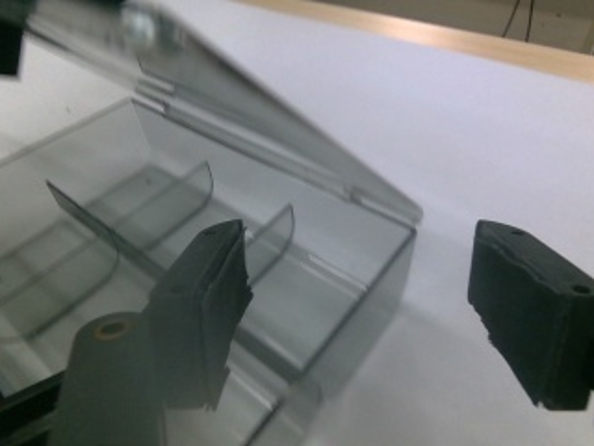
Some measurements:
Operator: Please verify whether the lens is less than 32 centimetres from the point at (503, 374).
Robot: yes
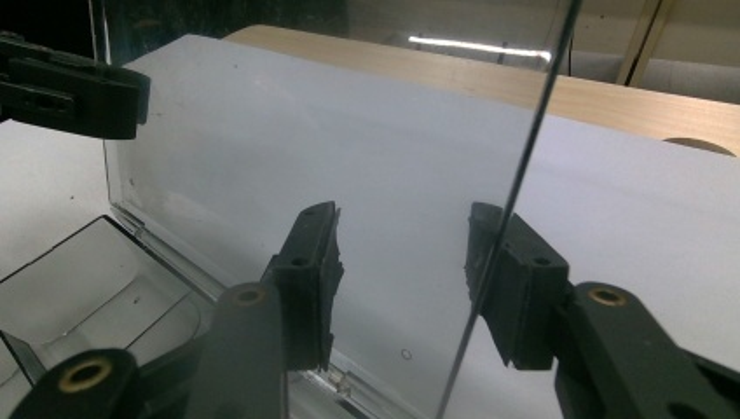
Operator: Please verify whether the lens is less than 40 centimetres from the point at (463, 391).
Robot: yes
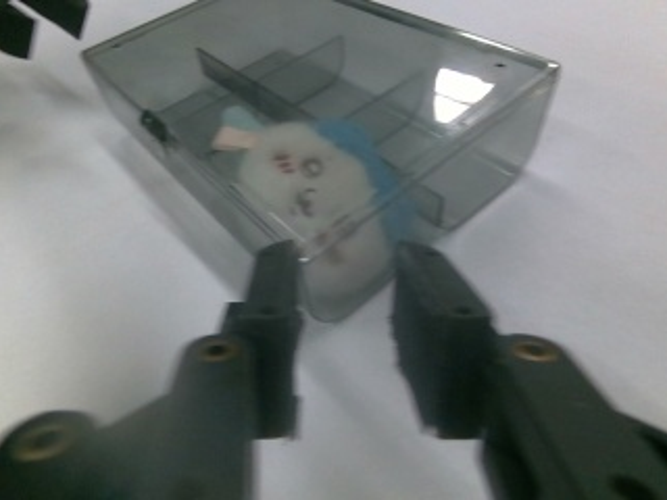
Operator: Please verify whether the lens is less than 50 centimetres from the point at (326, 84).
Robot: yes
